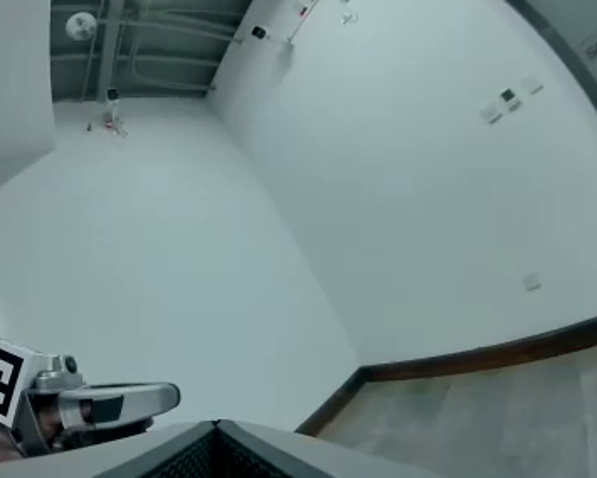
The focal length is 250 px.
1. Tell me the distance from the viewpoint to the surface at [185, 285].
1.48 meters
2. Tell me the distance from the viewpoint to the surface at [335, 142].
1.91 meters
3. Tell me the distance from the viewpoint to the surface at [427, 122].
1.50 meters
4. Tell me the distance from the viewpoint to the surface at [170, 179].
1.81 meters
5. Tell me the distance from the viewpoint to the surface at [123, 339].
1.08 meters
